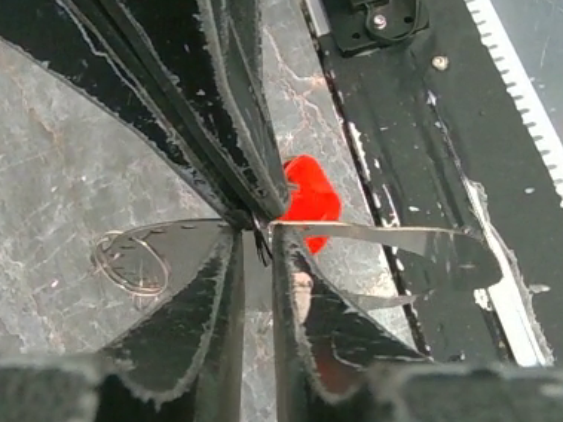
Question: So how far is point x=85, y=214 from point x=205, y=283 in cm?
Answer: ~37.7 centimetres

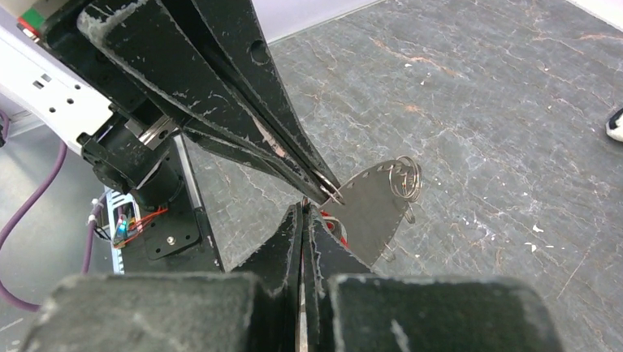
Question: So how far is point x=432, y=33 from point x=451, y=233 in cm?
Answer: ~37.6 centimetres

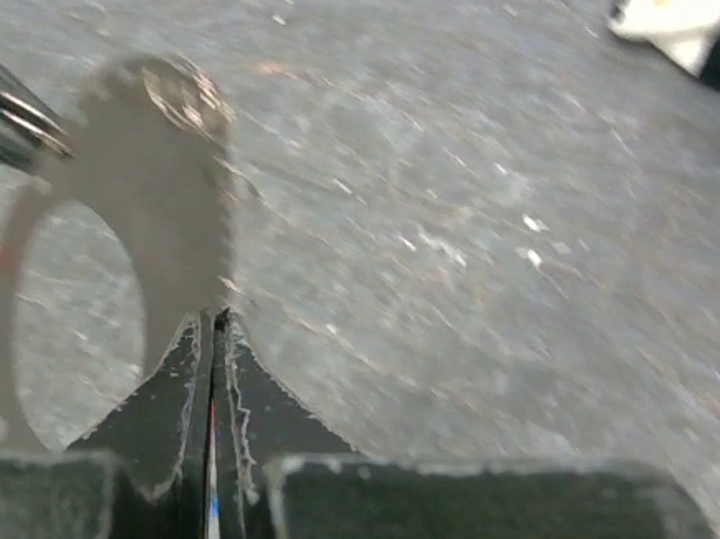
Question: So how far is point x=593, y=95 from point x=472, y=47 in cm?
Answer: ~9.2 centimetres

